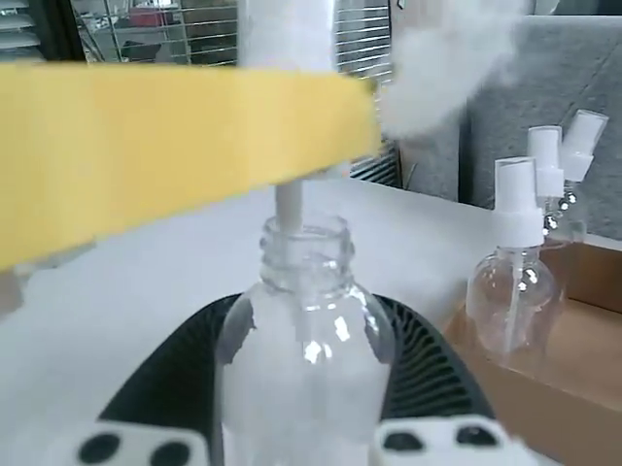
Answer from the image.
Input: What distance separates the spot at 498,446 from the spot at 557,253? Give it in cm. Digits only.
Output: 23.5
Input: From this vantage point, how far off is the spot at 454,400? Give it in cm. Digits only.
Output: 8.5
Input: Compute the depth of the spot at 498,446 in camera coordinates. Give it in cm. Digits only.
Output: 7.4
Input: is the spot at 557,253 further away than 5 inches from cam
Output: yes
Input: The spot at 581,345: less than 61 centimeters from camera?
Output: yes
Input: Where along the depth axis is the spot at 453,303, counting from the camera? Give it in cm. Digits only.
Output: 35.3
